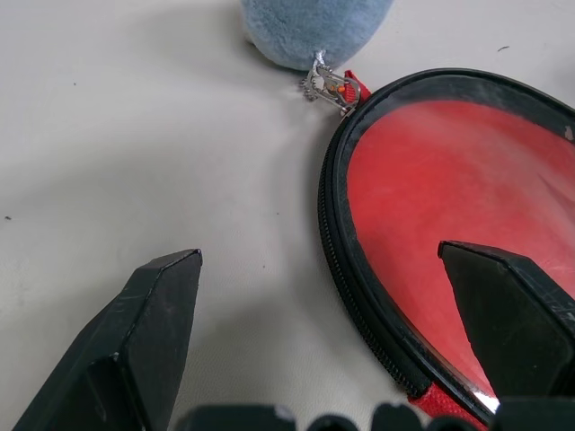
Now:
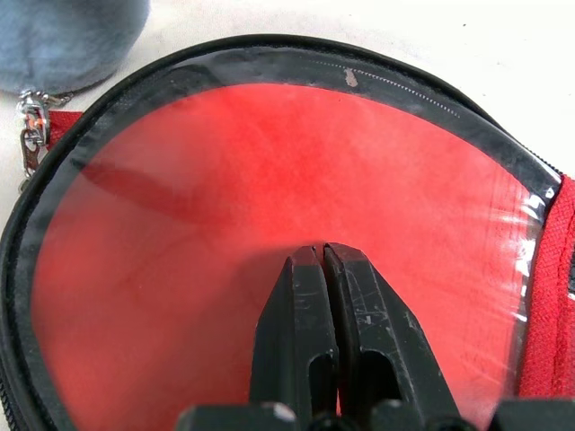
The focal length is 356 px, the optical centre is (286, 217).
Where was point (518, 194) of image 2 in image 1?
out of view
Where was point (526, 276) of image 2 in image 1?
out of view
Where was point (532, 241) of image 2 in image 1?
out of view
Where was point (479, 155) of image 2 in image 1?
out of view
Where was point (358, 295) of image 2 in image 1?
on the gripper
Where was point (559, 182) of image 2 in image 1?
out of view
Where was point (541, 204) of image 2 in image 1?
out of view
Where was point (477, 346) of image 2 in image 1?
out of view
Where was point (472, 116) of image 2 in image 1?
out of view
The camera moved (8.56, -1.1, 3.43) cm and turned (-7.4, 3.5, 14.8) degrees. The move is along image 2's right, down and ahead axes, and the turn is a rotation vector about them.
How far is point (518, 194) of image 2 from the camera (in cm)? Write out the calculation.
Match in image 1: out of view, so can't triangulate
Estimated depth ≈ 12.7 cm
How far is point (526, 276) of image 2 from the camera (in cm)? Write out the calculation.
Match in image 1: out of view, so can't triangulate
Estimated depth ≈ 11.4 cm
